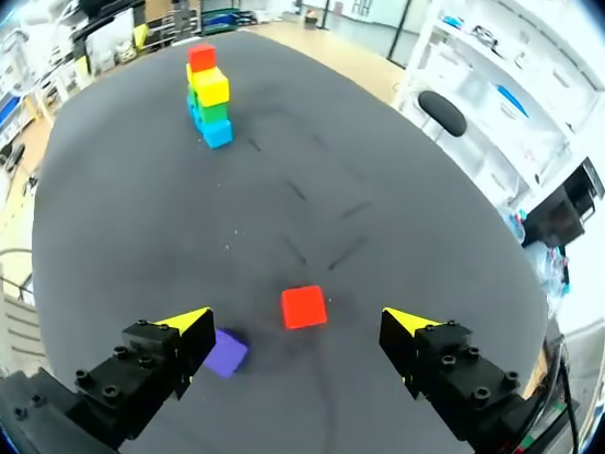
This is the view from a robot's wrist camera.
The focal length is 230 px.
- Less than 6 inches from the camera: is that where point 466,207 is? Yes or no?
- no
- which is nearer, point 245,394 or point 493,223
Answer in a sentence.
- Between point 493,223 and point 245,394, the nearer to the camera turns out to be point 245,394.
- Between point 493,223 and point 441,210, what's the distance? Round it. Answer in a sentence.
- Point 441,210 lies at a distance from point 493,223 of about 5 inches.
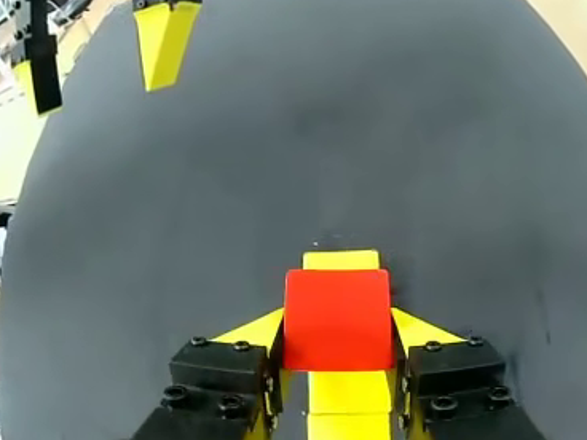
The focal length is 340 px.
- Less than 10 inches from the camera: is that where point 464,305 is? Yes or no?
- yes
- Between point 433,55 and point 382,255, what's the distance? Round it. Answer in a sentence.
- Point 382,255 lies at a distance from point 433,55 of about 9 inches.
